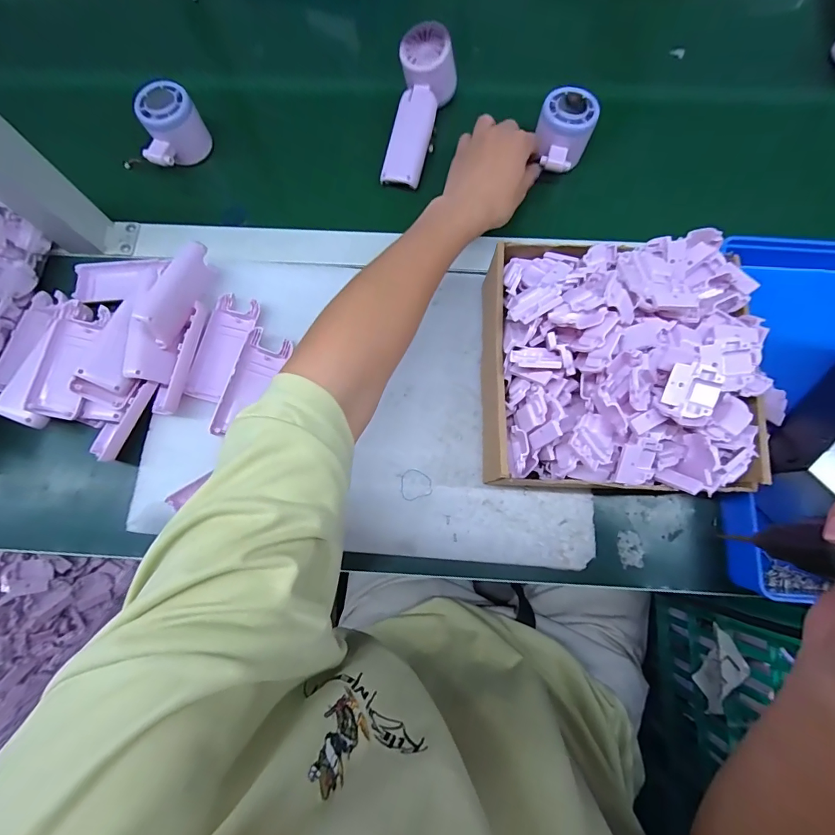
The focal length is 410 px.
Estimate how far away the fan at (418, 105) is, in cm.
45.2
